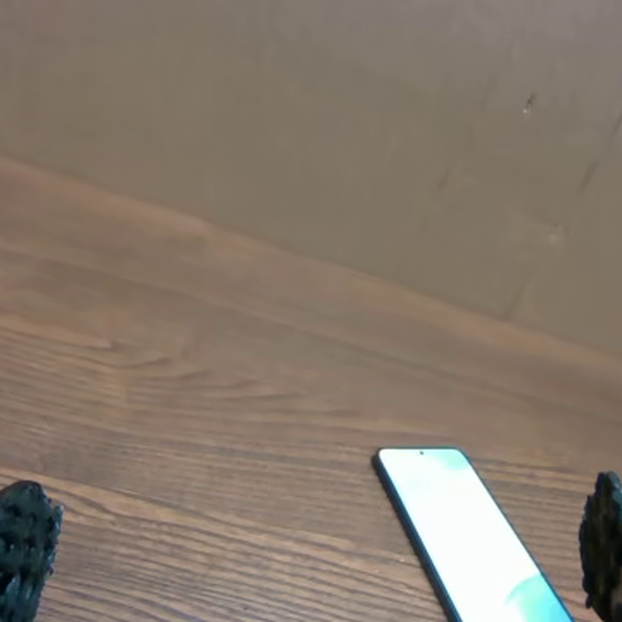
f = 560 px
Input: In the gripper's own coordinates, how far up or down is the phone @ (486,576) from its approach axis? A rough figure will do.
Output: Down by 20 centimetres
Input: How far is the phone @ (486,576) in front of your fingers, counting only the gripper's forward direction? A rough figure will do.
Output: About 15 centimetres
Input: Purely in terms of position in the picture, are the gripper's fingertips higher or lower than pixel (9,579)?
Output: Higher
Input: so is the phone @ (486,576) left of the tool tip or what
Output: No
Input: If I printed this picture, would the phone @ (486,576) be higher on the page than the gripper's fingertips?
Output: No
